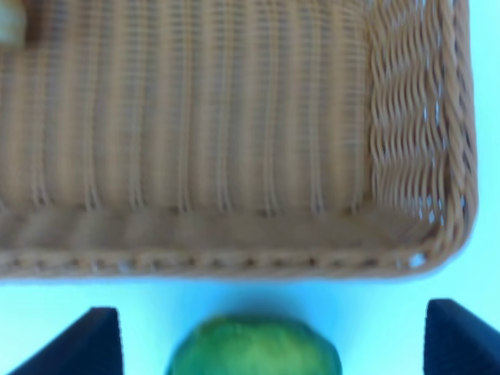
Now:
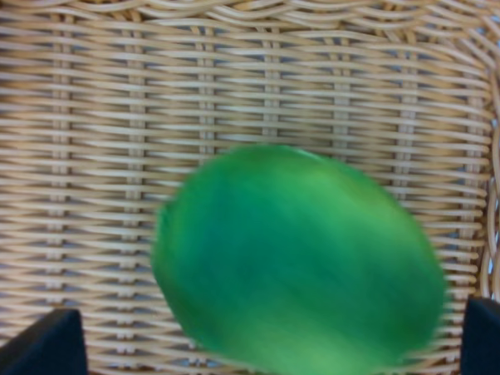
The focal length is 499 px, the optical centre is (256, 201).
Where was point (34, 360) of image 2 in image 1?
on the gripper
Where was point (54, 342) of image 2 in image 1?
on the gripper
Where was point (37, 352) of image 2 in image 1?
on the gripper
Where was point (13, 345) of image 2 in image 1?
on the gripper
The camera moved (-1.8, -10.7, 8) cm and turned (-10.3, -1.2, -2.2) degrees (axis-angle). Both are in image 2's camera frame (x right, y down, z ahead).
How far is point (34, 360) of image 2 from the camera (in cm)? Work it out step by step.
Match in image 1: it moves with the camera, so can't triangulate
Depth ≈ 9.7 cm
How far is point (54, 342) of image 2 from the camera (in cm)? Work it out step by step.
Match in image 1: it moves with the camera, so can't triangulate
Depth ≈ 10.4 cm
